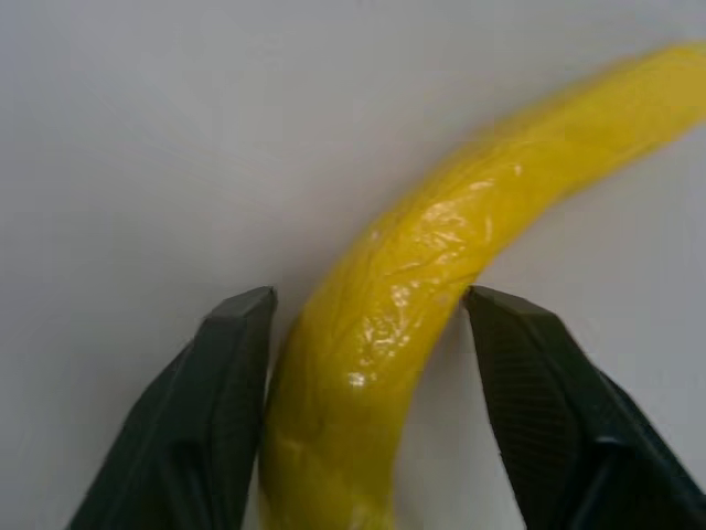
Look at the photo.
In this image, the depth of the point at column 298, row 322 is roughly eighty-three millimetres.
From the look of it, the point at column 389, row 374 is seventy-four millimetres from the camera.
The point at column 452, row 298 lies at roughly eighty-one millimetres from the camera.
Relative to the camera, the point at column 345, row 263 sits at a depth of eighty-three millimetres.
The segment joining the point at column 389, row 374 and the point at column 452, row 298 has a length of nineteen millimetres.
The distance from the point at column 339, row 274 to the point at column 276, row 442 is thirty-two millimetres.
